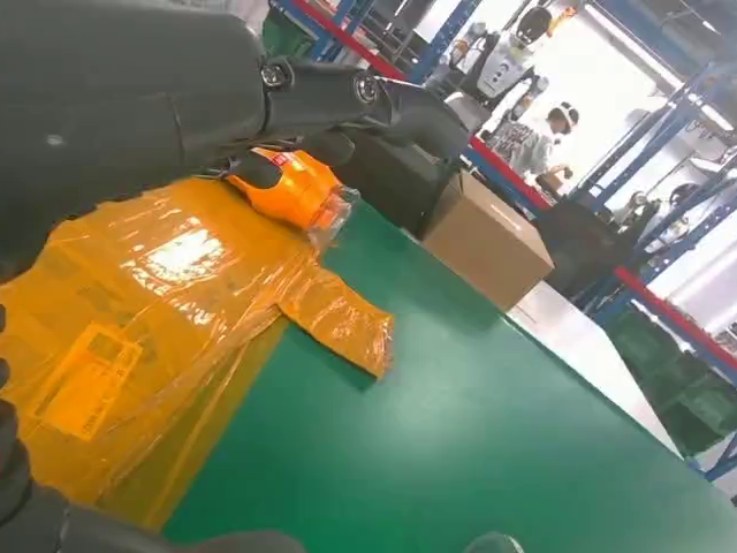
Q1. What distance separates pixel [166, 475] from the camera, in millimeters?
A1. About 273 millimeters

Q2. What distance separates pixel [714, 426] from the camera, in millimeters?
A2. About 2501 millimeters

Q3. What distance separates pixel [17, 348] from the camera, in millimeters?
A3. About 264 millimeters

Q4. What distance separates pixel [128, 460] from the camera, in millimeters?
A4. About 264 millimeters

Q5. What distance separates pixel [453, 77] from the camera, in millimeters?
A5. About 3443 millimeters

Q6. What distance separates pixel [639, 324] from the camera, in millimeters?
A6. About 2554 millimeters

